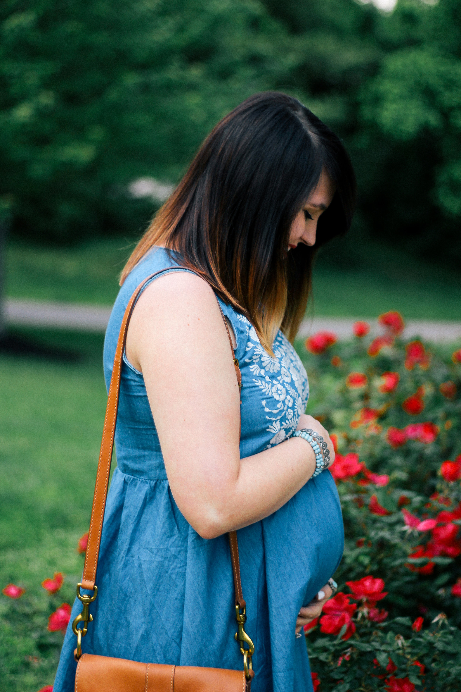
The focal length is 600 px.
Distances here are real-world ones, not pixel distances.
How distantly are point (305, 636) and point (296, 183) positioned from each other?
1354 mm

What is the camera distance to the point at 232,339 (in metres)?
1.15

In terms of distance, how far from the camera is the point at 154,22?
8820 mm

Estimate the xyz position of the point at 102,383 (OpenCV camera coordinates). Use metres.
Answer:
(-1.73, 0.50, 8.09)

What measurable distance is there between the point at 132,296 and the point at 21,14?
7932 millimetres

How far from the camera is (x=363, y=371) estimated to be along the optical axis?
11.8ft

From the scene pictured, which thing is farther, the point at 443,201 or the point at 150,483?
the point at 443,201

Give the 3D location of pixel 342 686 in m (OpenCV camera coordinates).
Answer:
(0.29, 0.87, 1.53)

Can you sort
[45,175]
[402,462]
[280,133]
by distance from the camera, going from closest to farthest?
1. [280,133]
2. [402,462]
3. [45,175]

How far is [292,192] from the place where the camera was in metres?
1.23

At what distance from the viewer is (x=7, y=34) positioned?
735 cm

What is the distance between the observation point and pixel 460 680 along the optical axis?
1.54m

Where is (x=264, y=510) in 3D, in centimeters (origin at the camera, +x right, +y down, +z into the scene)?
(6, 30, 110)

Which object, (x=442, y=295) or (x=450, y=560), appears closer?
(x=450, y=560)

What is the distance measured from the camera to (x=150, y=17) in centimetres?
859

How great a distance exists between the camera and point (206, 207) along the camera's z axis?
1226mm

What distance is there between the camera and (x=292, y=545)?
1259 millimetres

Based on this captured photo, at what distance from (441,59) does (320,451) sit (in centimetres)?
2006

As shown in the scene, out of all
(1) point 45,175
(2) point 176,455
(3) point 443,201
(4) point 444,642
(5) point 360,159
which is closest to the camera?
(2) point 176,455

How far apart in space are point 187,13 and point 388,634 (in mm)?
10022

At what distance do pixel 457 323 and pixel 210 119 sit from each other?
797 centimetres

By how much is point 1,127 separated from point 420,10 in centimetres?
1703
